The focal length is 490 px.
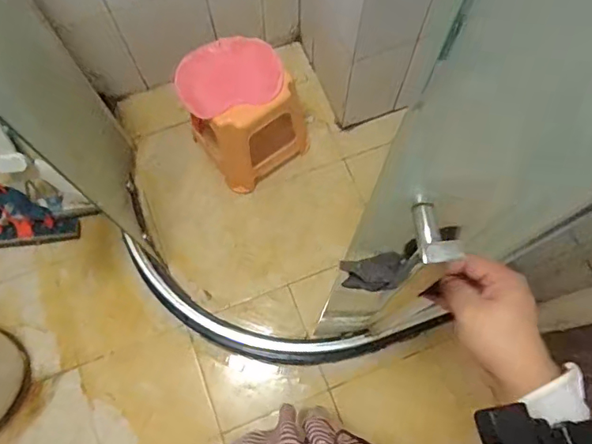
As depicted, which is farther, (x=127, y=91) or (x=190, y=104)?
(x=127, y=91)

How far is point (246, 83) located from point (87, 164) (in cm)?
45.3

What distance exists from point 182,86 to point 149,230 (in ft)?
1.370

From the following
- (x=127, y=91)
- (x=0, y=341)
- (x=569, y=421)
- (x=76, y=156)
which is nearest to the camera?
(x=569, y=421)

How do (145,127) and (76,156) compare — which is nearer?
(76,156)

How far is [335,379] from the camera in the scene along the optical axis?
131.9 cm

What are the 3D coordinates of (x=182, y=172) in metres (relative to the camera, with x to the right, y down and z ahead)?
(-0.350, -0.153, 1.515)

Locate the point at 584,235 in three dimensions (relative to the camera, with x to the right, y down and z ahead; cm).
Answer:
(58.3, 2.6, 98.8)

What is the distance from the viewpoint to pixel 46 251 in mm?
1404

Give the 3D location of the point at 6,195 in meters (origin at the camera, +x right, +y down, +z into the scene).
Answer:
(-0.772, -0.071, 1.307)

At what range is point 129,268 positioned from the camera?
4.392 feet

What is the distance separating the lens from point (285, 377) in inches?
51.70

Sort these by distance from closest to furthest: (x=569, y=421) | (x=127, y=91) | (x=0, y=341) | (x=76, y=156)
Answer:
(x=569, y=421) < (x=76, y=156) < (x=0, y=341) < (x=127, y=91)

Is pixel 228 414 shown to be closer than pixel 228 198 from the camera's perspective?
Yes

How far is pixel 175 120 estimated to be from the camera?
156.4 centimetres

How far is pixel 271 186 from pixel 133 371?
2.125 feet

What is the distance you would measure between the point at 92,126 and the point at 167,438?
81.9 centimetres

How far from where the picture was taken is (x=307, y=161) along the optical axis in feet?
4.797

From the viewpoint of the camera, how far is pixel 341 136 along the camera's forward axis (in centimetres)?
142.6

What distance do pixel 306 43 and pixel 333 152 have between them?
388 mm

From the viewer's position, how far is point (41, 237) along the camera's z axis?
55.40 inches

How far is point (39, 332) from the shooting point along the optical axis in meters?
1.353

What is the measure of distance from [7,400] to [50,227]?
474mm
